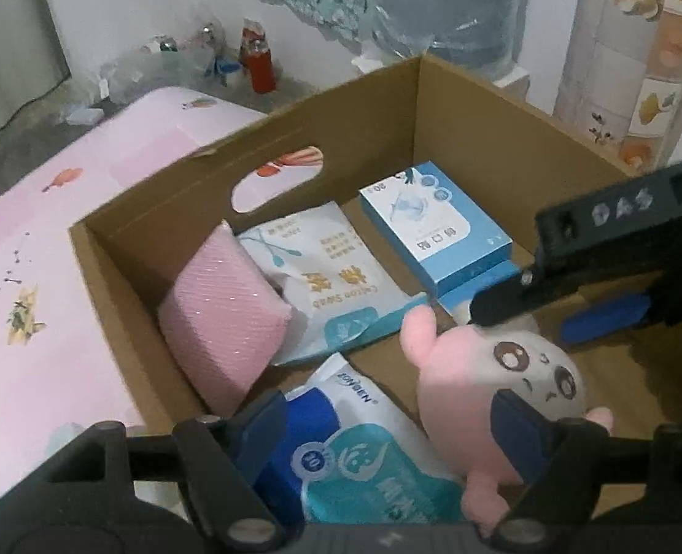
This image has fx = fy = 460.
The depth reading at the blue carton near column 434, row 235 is 33 cm.
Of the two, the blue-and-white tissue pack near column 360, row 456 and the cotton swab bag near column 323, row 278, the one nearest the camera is the blue-and-white tissue pack.
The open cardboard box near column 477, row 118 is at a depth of 31 cm.
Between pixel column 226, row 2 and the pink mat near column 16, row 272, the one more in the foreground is the pink mat near column 16, row 272.
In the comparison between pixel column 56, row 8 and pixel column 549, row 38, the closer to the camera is pixel column 549, row 38.
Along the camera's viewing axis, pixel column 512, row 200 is 33 cm out.
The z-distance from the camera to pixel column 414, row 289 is 32 cm.
